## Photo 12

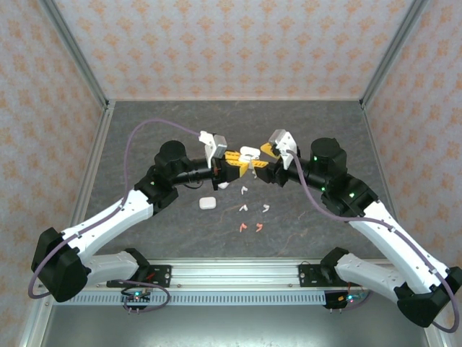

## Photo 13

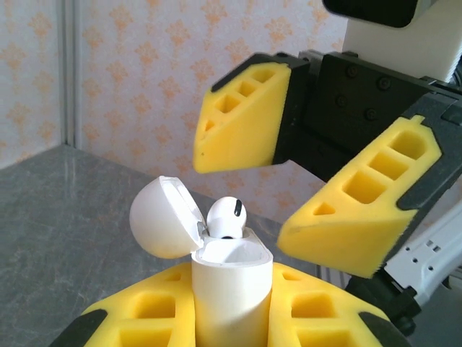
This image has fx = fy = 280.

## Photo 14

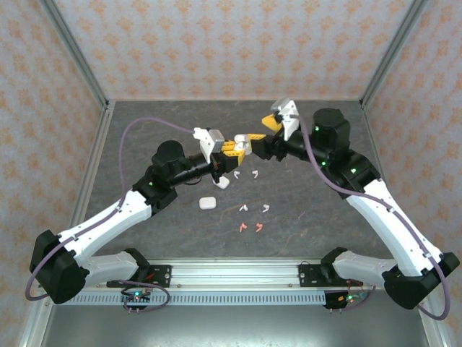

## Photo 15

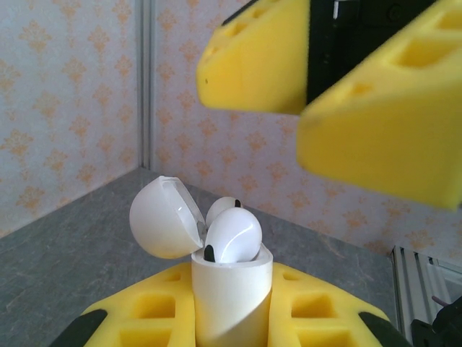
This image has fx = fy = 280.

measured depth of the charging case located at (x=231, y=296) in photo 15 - 2.5 inches
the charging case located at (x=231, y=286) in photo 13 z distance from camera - 2.5 inches
